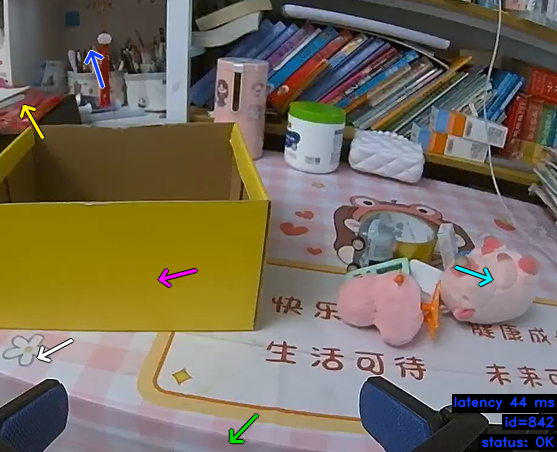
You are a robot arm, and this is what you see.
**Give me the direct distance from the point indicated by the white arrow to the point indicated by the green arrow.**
6.5 inches

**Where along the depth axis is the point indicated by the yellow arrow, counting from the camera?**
28.5 inches

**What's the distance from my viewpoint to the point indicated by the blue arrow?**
38.4 inches

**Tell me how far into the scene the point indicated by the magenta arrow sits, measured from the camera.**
13.0 inches

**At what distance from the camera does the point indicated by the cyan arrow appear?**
15.3 inches

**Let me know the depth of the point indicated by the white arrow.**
12.0 inches

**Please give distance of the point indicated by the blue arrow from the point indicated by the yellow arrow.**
12.7 inches

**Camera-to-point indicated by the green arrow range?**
10.8 inches

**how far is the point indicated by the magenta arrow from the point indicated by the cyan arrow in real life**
11.6 inches

